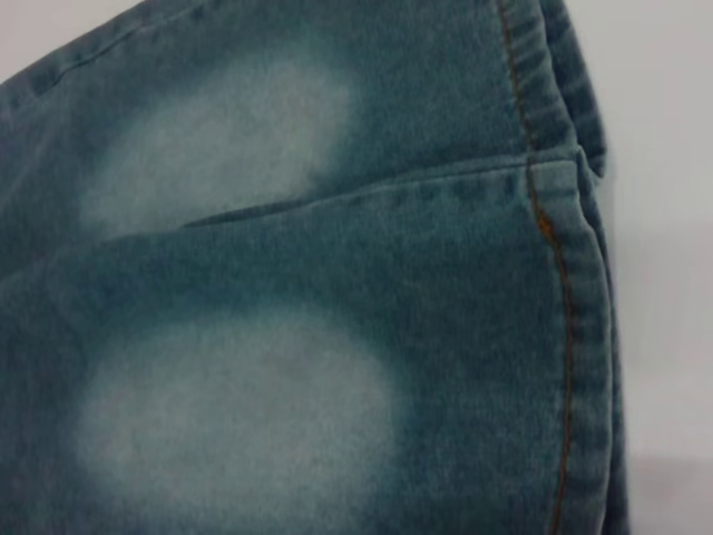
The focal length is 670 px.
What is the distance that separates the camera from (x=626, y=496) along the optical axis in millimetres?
219

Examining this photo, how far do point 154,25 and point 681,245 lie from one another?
1.045 ft

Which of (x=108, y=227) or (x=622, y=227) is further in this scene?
(x=108, y=227)

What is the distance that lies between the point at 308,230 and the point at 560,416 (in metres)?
0.126

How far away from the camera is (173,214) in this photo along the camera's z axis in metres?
0.356

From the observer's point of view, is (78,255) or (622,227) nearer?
(622,227)

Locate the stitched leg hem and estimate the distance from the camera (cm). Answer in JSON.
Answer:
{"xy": [568, 279], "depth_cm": 24.1}

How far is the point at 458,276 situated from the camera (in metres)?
0.259

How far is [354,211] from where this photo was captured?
27.8 centimetres

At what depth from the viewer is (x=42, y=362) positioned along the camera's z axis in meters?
0.371

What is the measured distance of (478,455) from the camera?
244 mm

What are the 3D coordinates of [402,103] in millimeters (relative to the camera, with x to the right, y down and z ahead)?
(17, -74, 300)

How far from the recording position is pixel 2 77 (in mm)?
476

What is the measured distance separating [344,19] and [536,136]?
0.402 ft

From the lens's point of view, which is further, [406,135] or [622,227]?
[406,135]

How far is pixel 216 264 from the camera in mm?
310

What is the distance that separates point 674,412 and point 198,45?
30.3 centimetres

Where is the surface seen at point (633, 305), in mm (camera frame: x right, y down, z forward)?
(92, 13, 232)
